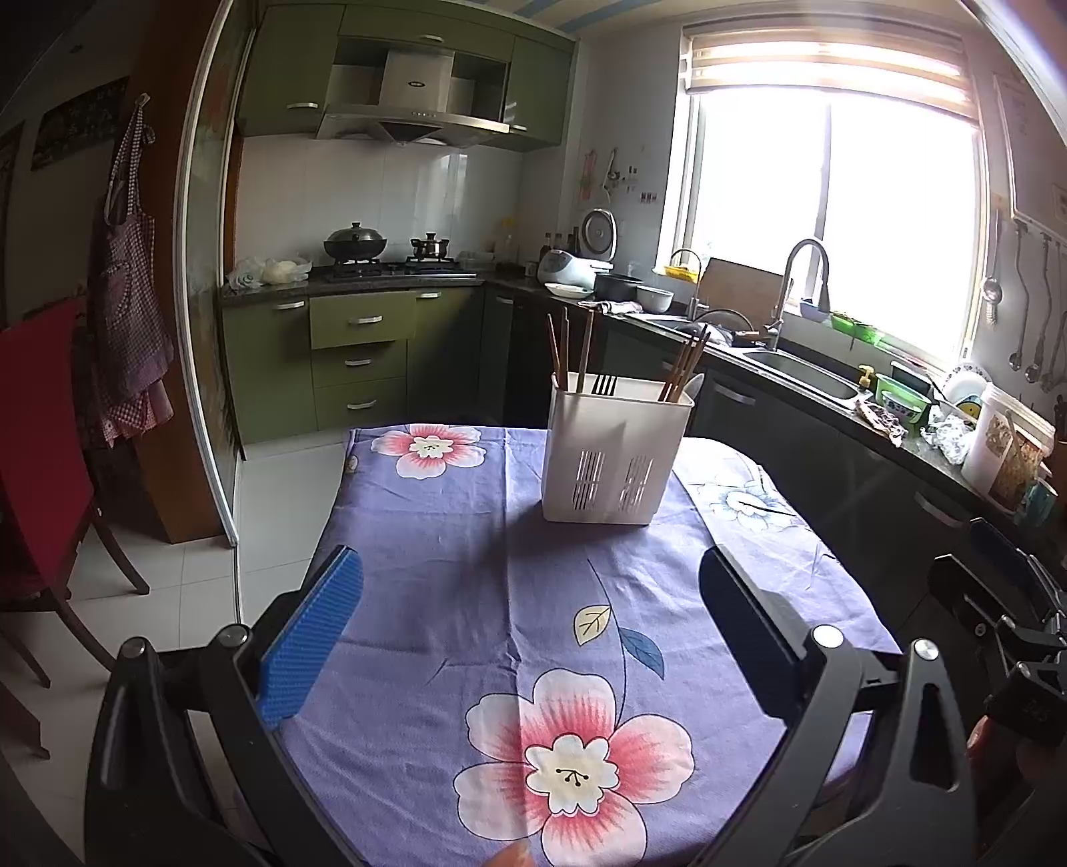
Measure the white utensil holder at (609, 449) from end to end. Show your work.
Real size ≈ 16.5 cm
Endpoints: (607, 523), (625, 378)
Size in the image = √((625 − 607)² + (523 − 378)²) = 146 px
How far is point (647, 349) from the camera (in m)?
1.192
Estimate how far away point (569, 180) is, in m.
2.000
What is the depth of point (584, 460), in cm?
41.9
